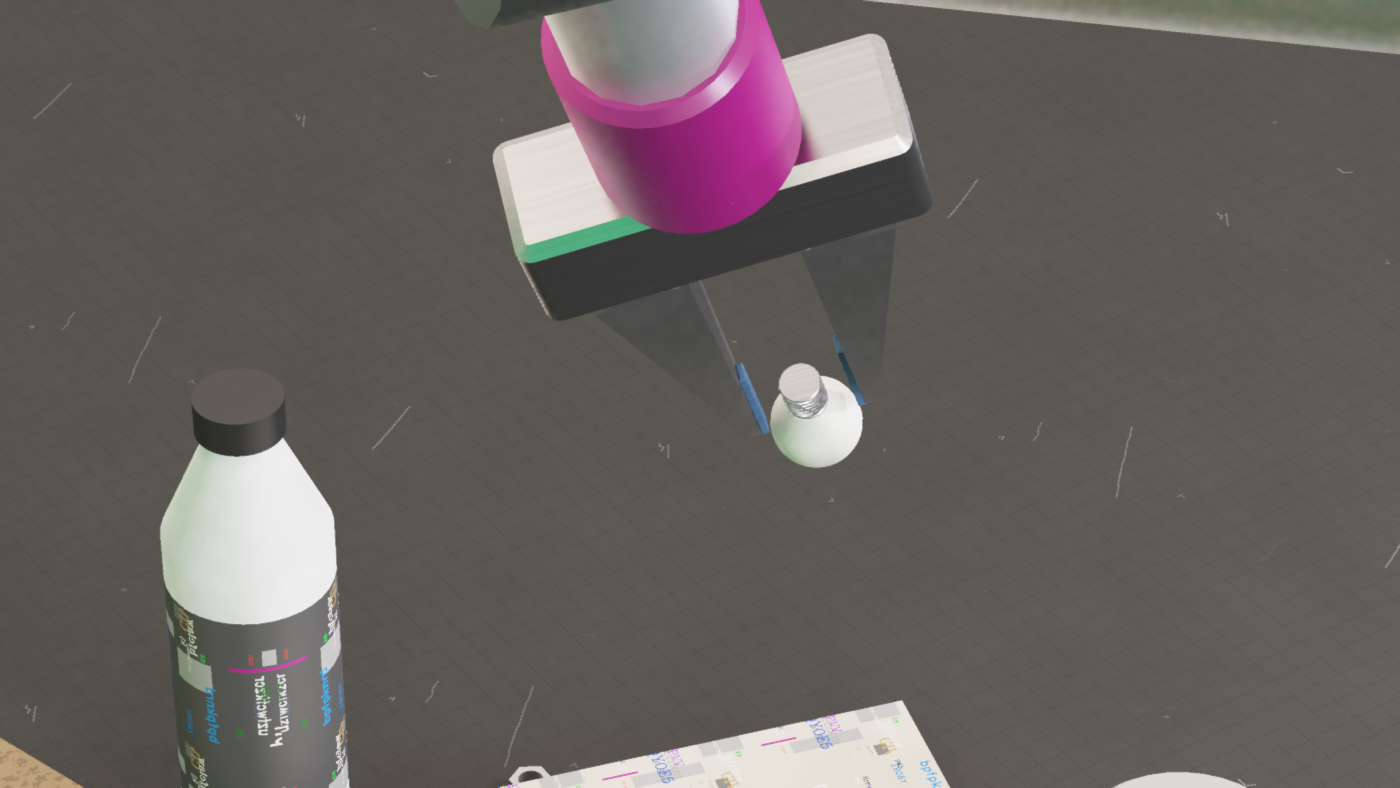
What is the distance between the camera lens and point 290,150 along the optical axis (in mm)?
2058

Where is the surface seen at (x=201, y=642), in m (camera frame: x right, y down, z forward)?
(-0.163, 0.081, 1.662)

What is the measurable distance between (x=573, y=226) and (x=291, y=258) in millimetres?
774

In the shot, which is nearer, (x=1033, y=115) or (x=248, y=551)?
(x=248, y=551)

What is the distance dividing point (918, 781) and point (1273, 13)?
0.816m

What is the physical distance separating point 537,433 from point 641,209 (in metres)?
0.693

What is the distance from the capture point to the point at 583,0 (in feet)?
3.643

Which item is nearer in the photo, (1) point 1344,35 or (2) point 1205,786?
(1) point 1344,35

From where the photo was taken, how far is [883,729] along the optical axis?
5.685 ft

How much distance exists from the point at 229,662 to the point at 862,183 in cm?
48.7

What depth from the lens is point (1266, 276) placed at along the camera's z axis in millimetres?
1986

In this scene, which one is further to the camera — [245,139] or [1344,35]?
[245,139]

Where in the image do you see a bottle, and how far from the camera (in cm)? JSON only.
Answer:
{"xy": [252, 601], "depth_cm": 164.7}

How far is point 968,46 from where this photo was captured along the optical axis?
6.948ft

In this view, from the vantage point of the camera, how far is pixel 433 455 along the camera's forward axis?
6.221 ft

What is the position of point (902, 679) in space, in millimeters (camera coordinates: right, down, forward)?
(71, 101, 1793)

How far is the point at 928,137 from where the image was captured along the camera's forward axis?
6.772ft

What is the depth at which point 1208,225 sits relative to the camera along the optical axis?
6.608ft
